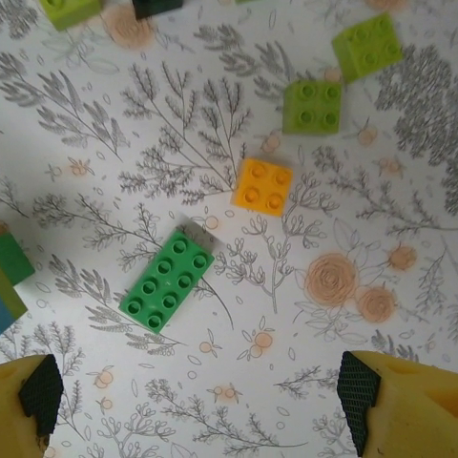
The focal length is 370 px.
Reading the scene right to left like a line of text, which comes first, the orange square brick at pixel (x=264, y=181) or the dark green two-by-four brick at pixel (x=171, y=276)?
the orange square brick
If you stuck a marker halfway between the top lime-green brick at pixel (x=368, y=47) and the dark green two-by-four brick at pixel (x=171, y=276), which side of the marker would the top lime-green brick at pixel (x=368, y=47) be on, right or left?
right
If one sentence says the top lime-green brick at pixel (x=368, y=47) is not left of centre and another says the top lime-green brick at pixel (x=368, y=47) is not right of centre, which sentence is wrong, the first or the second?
the second
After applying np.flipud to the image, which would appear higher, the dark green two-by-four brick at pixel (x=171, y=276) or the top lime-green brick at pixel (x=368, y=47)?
the dark green two-by-four brick
